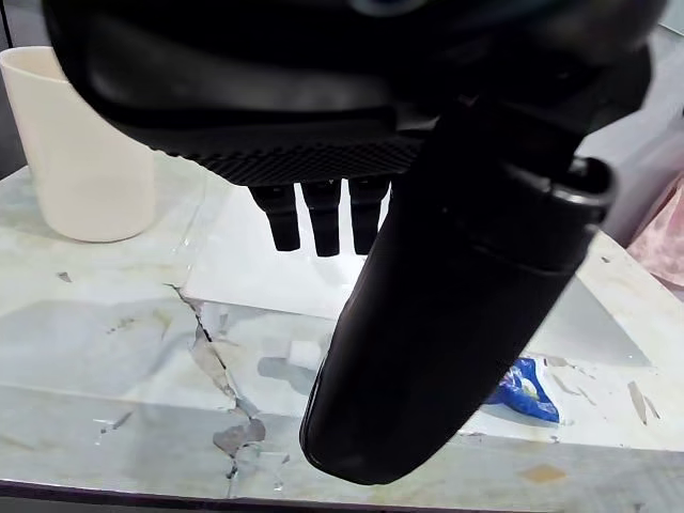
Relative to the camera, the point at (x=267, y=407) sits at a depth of 182mm.
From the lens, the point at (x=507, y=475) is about 252mm away.
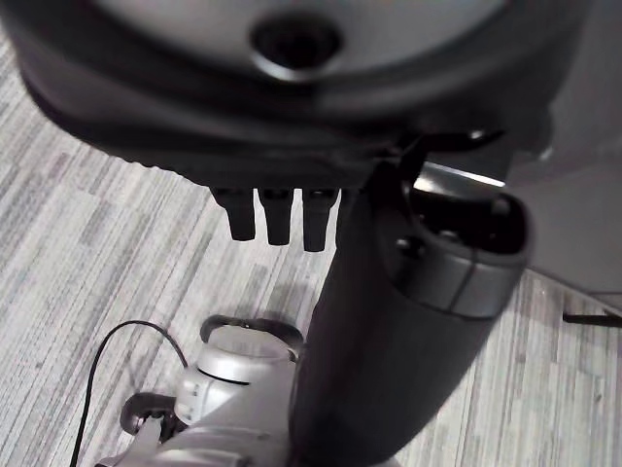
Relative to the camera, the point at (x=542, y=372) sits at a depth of 786mm.
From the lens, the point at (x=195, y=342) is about 578mm away.
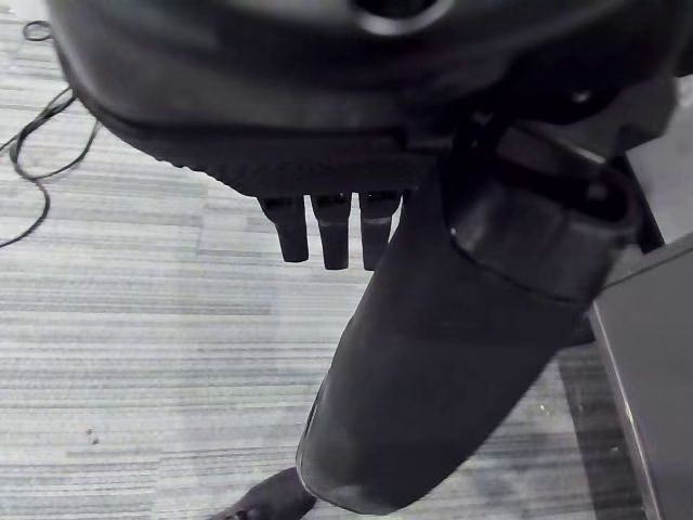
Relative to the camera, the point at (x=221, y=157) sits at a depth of 64mm.
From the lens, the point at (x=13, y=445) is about 419mm away.
